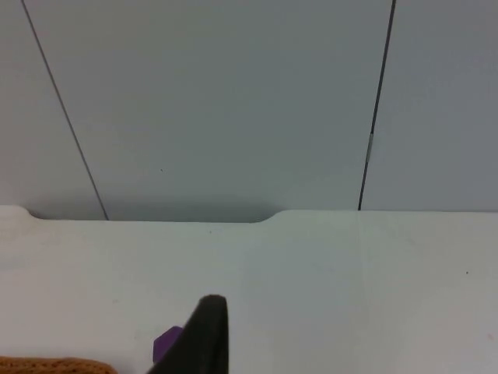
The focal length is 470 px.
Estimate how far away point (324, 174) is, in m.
0.684
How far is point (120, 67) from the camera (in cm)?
58.7
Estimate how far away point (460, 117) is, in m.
0.596
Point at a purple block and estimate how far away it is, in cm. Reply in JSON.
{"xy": [163, 343], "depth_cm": 58.0}
